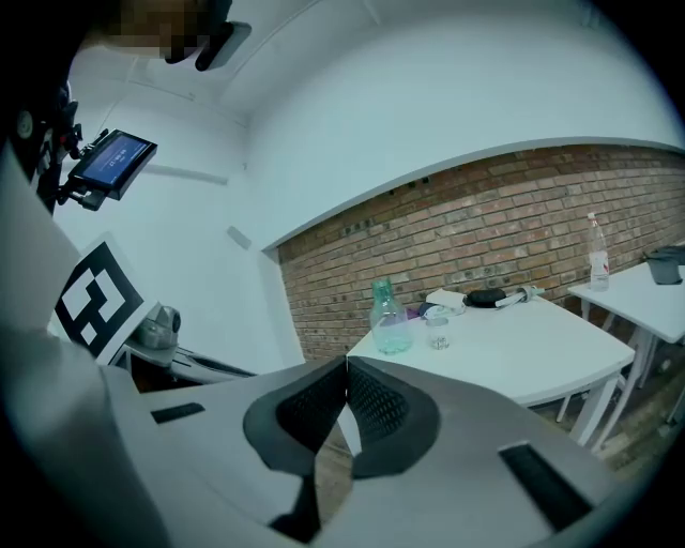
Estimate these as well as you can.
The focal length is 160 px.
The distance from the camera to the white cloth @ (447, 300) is 0.634 m.
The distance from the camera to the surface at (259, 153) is 1.181 m.
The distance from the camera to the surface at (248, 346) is 1.064 m.
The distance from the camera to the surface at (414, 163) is 0.605 m.
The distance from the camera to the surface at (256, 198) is 1.227 m.
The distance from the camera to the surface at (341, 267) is 1.030 m.
